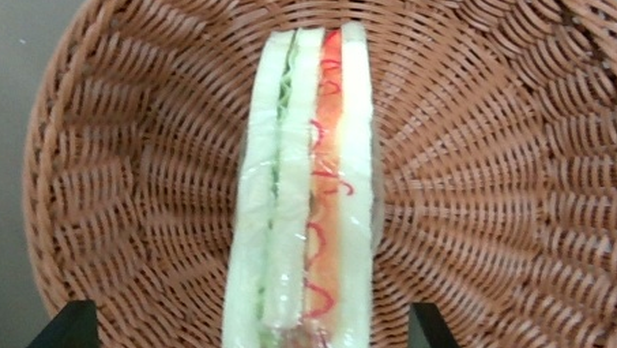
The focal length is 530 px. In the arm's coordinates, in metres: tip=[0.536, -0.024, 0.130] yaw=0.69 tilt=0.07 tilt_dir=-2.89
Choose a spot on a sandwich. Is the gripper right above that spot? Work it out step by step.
Sandwich: pixel (307, 216)
Spot straight below the gripper: (261, 297)
Gap right in the picture ≈ 0.014 m
Gap up in the picture ≈ 0.022 m
Picture right, in the arm's axes = (cos(yaw), sin(yaw)) = (cos(0.69), sin(0.69)) = (0.771, 0.637)
Picture up, in the arm's axes = (-sin(yaw), cos(yaw)) = (-0.637, 0.771)
Move = gap right * picture right + gap up * picture up = 0.014 * (0.771, 0.637) + 0.022 * (-0.637, 0.771) = (-0.003, 0.026) m
New position = tip + move = (0.536, -0.024) + (-0.003, 0.026) = (0.533, 0.002) m
Length of the move = sqrt((-0.003)^2 + 0.026^2) = 0.026 m
Lined up (within 0.02 m)? 0.026 >= 0.02, so no
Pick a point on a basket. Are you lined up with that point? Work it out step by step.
Basket: pixel (130, 79)
Spot straight below the gripper: (261, 297)
Gap right in the picture ≈ -0.075 m
Gap up in the picture ≈ 0.069 m
Picture right, in the arm's axes = (cos(yaw), sin(yaw)) = (cos(0.69), sin(0.69)) = (0.771, 0.637)
Picture up, in the arm's axes = (-sin(yaw), cos(yaw)) = (-0.637, 0.771)
Move = gap right * picture right + gap up * picture up = -0.075 * (0.771, 0.637) + 0.069 * (-0.637, 0.771) = (-0.102, 0.005) m
New position = tip + move = (0.536, -0.024) + (-0.102, 0.005) = (0.434, -0.019) m
Length of the move = sqrt((-0.102)^2 + 0.005^2) = 0.102 m
Lined up (within 0.02 m)? 0.102 >= 0.02, so no
